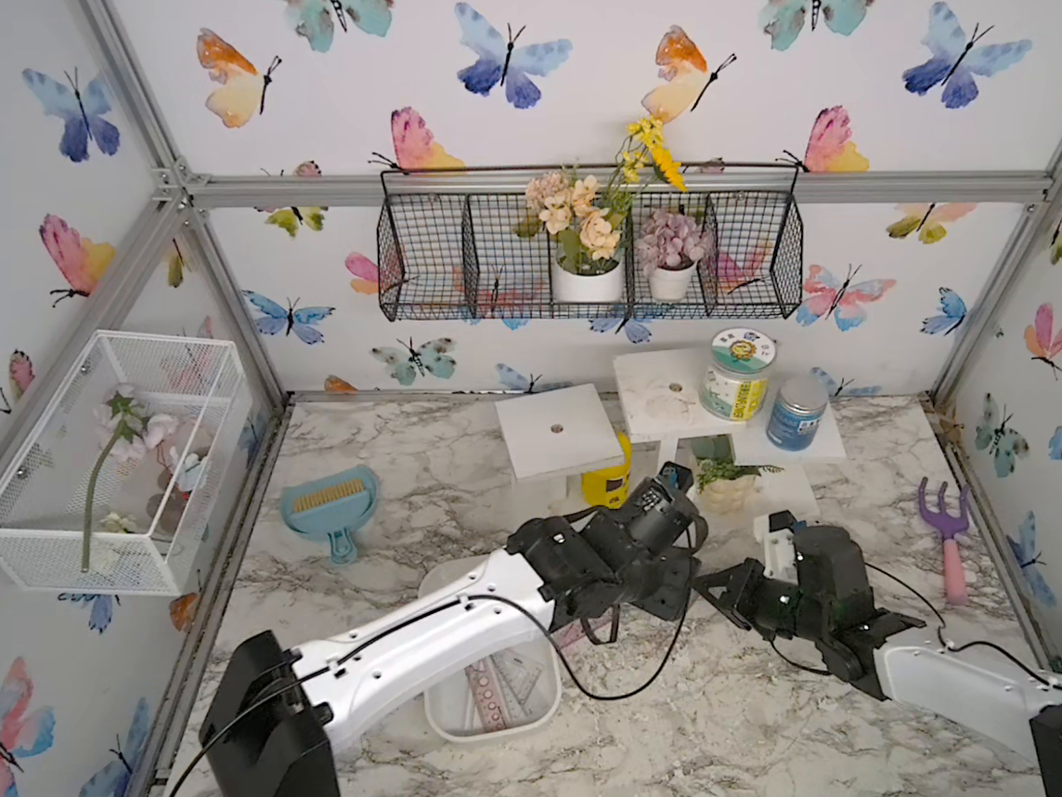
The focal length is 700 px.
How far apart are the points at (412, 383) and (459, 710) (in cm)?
60.9
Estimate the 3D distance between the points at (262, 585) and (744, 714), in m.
0.69
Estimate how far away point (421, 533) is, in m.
1.06
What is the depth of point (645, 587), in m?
0.66
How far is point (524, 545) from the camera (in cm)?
54.4
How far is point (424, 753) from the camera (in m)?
0.86
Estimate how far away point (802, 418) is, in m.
0.90
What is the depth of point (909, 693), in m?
0.62
